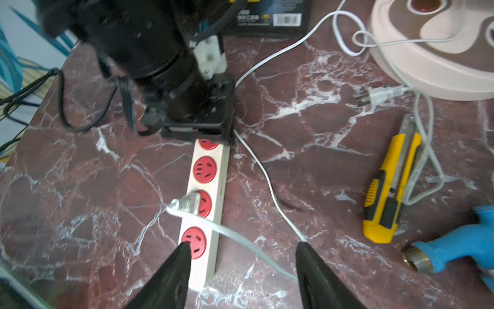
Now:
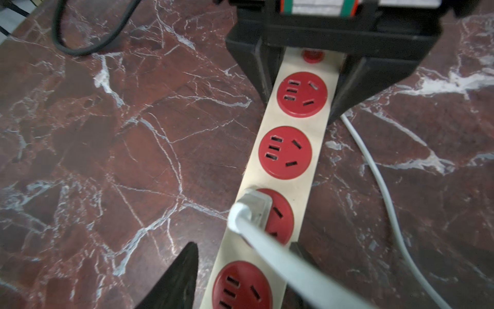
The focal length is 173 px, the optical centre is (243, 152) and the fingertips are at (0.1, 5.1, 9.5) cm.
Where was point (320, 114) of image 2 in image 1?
[218, 146]
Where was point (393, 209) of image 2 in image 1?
[269, 182]
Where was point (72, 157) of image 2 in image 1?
[95, 198]
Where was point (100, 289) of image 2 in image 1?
[128, 265]
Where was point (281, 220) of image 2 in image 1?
[205, 203]
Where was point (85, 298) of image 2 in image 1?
[121, 272]
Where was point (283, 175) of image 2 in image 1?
[204, 181]
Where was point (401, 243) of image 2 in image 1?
[273, 198]
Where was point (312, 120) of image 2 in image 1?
[215, 150]
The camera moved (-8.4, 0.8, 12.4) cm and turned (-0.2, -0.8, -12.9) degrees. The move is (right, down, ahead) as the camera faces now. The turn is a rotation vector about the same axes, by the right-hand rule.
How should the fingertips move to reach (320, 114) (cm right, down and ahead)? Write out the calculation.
Match in image 1: (218, 146)
Lens distortion: small
With the camera's turn undone = (218, 146) rotated by (0.2, 0.8, 12.9) degrees = (222, 140)
Disparity in x = 222 - 320 = -98 px
Pixels from centre = 222 - 243 = -21 px
Depth = (focal length * move right - pixels from centre * move ahead) / disparity = (173 * (-8.4) - (-21) * 12.4) / (-98) = (-1453.2 - (-260.4)) / (-98) = -1192.8 / (-98) = 12.2 cm
Right of the camera: about 5.4 cm
Down from the camera: about -2.5 cm
From the fingertips = (right, down, depth) - fingertips = (5.4, -2.5, 12.2) - (0.1, 5.1, 9.5) = (5.3, -7.6, 2.7) cm
Would the fingertips close on that exact spot? no
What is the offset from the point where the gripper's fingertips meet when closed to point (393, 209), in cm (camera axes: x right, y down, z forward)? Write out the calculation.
Match in image 1: (269, 182)
Lens distortion: small
With the camera's turn undone = (269, 182) rotated by (0.2, 0.8, 12.9) degrees = (264, 187)
Disparity in x = 264 - 393 = -129 px
Pixels from centre = 264 - 243 = 21 px
Depth = (focal length * move right - pixels from centre * move ahead) / disparity = (173 * (-8.4) - 21 * 12.4) / (-129) = (-1453.2 - 260.4) / (-129) = -1713.6 / (-129) = 13.3 cm
Right of the camera: about 11.5 cm
Down from the camera: about 4.1 cm
From the fingertips = (right, down, depth) - fingertips = (11.5, 4.1, 13.3) - (0.1, 5.1, 9.5) = (11.4, -1.0, 3.8) cm
Would the fingertips close on that exact spot? no
